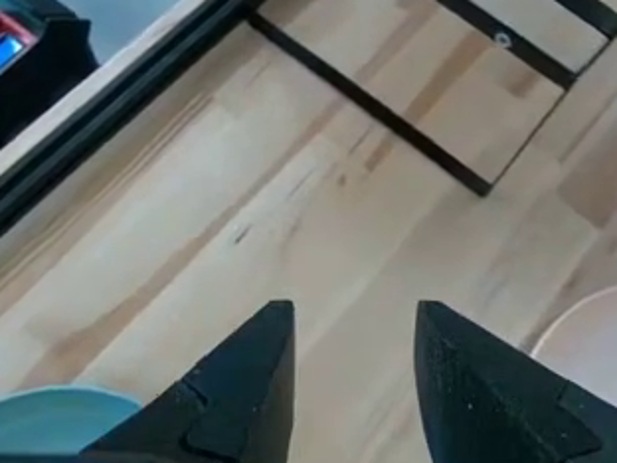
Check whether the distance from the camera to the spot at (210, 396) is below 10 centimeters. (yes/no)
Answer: Yes
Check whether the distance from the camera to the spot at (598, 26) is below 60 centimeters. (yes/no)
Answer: Yes
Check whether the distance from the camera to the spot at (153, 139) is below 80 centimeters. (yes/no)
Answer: Yes
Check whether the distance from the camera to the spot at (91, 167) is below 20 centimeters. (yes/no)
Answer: No
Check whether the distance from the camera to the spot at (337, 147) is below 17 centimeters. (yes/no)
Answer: No
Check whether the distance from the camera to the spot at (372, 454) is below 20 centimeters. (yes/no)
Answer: No
